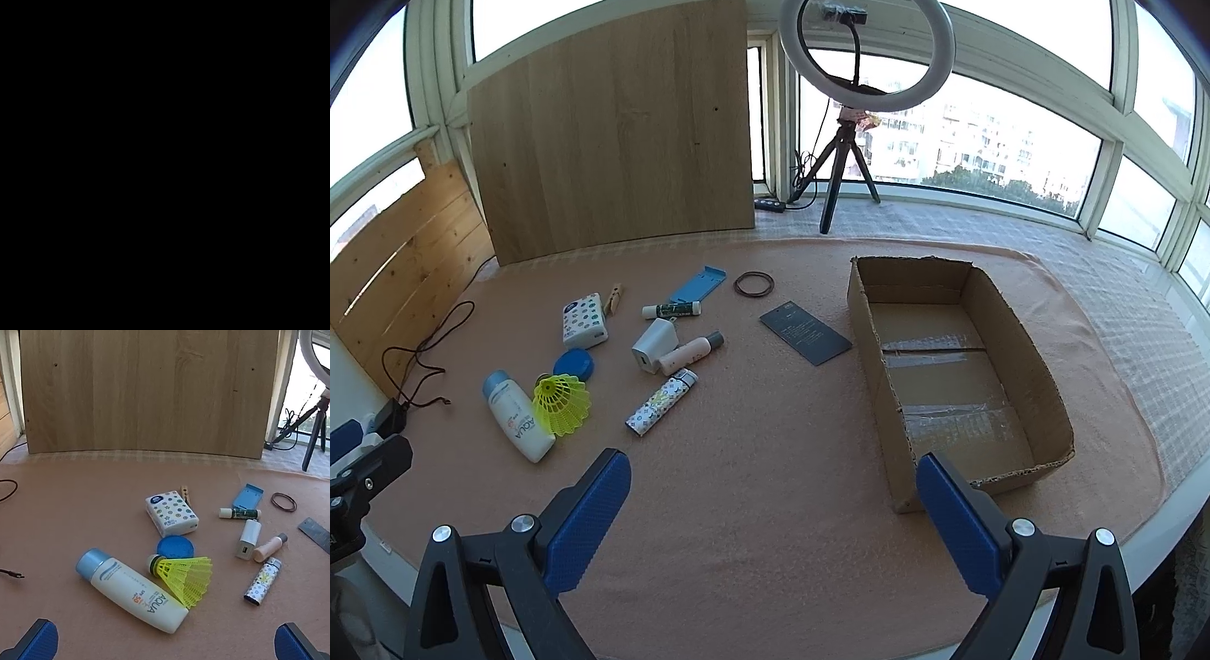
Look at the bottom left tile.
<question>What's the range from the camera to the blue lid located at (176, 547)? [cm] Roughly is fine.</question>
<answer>Looks like 35 cm.</answer>
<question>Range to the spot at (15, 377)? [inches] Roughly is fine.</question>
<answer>The depth is 23 in.</answer>
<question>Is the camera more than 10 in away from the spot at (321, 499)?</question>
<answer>Yes.</answer>
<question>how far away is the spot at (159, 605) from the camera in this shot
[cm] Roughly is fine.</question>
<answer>About 27 cm.</answer>
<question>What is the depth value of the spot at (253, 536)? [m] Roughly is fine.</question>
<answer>Somewhere near 0.34 m.</answer>
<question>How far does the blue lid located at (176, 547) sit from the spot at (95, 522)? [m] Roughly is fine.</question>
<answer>I get 0.14 m.</answer>
